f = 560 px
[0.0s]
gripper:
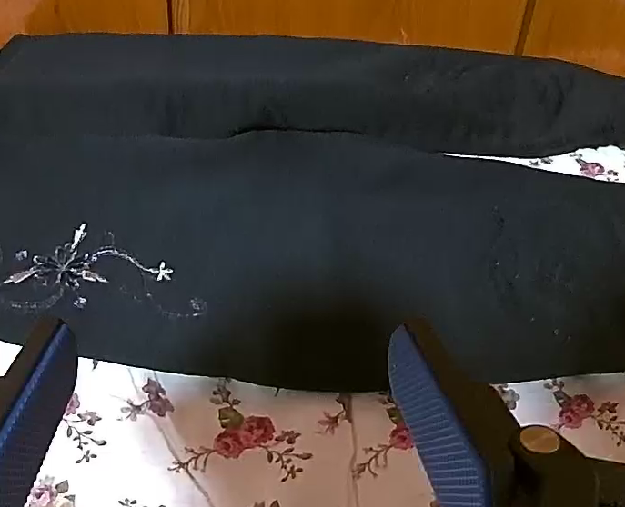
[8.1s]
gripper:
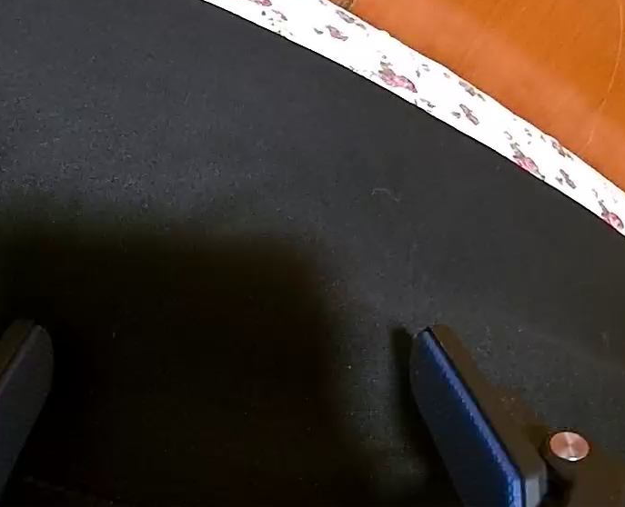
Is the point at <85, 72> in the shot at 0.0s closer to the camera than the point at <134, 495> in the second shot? No
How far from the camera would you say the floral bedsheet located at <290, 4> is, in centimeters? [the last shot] 30.7 cm
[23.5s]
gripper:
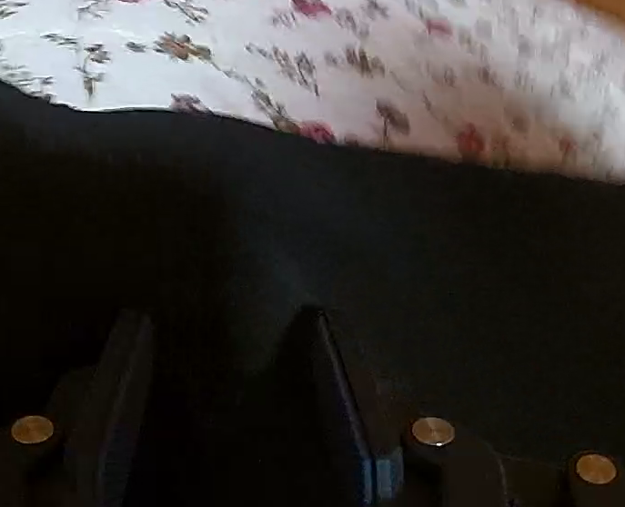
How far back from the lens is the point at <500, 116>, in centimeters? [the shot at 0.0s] 46.1 cm
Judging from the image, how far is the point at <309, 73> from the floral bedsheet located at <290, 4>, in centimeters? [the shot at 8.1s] 10.8 cm
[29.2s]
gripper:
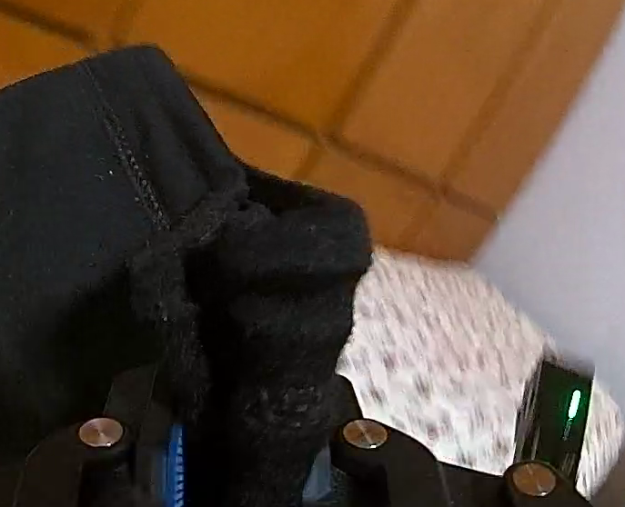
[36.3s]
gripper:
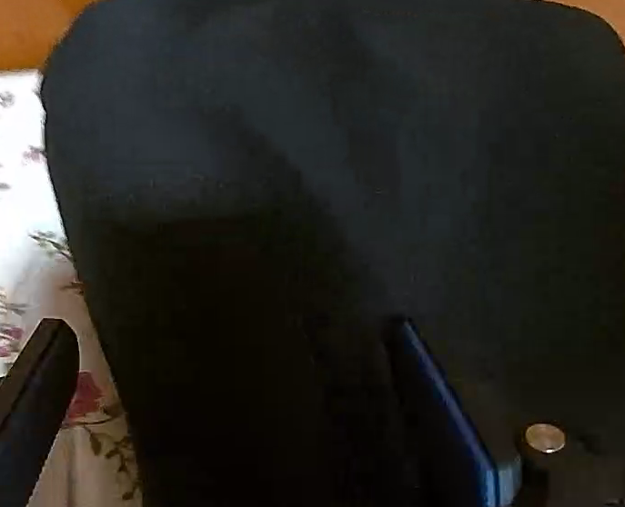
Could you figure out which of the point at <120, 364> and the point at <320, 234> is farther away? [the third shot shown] The point at <320, 234>
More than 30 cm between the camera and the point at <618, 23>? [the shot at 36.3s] Yes
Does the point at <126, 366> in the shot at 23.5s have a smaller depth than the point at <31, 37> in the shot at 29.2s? Yes
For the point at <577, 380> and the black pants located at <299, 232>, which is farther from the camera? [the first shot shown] The black pants located at <299, 232>
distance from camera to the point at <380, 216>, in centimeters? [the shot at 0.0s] 37.5 cm
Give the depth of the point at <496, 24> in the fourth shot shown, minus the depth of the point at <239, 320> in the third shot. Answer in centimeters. 76.7 cm
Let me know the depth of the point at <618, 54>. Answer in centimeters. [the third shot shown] 59.3 cm
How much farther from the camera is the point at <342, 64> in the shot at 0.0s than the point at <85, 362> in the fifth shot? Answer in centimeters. 34.7 cm
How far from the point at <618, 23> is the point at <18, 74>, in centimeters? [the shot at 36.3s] 48.9 cm
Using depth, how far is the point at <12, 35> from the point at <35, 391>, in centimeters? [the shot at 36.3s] 25.9 cm
